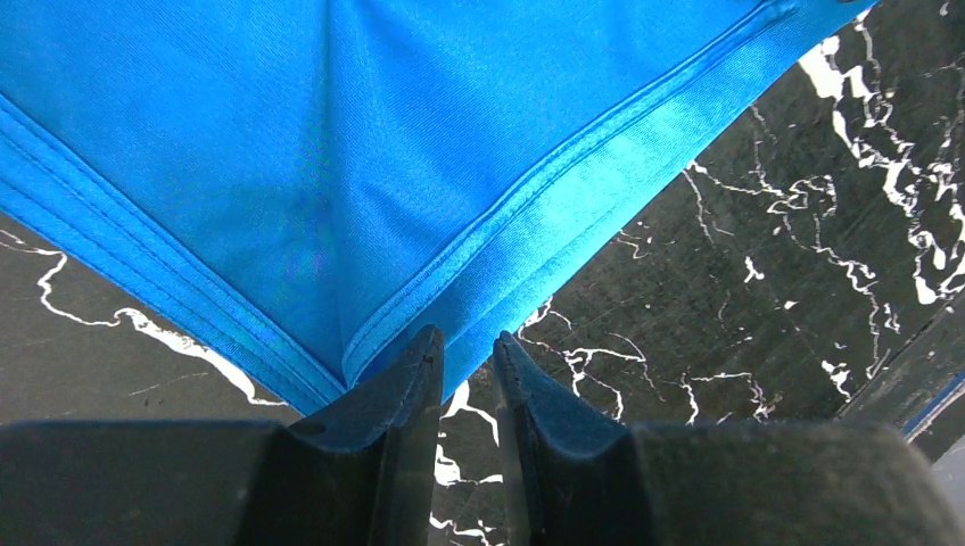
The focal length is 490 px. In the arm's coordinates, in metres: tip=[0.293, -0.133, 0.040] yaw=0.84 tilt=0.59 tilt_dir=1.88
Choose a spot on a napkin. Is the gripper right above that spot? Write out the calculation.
Napkin: at (377, 149)
Spot straight below the gripper: (452, 317)
Offset right in the image ≈ -0.020 m
Offset up in the image ≈ 0.053 m
Image right, in the arm's axes = (cos(yaw), sin(yaw)) = (cos(0.84), sin(0.84)) = (0.667, 0.745)
Image up, in the arm's axes = (-sin(yaw), cos(yaw)) = (-0.745, 0.667)
Move = offset right × image right + offset up × image up = -0.020 × (0.667, 0.745) + 0.053 × (-0.745, 0.667) = (-0.053, 0.020) m
New position = tip + move = (0.293, -0.133) + (-0.053, 0.020) = (0.240, -0.113) m
Distance to move = √((-0.053)² + 0.020²) = 0.057 m
Lined up (within 0.02 m)? 0.057 ≥ 0.02, so no
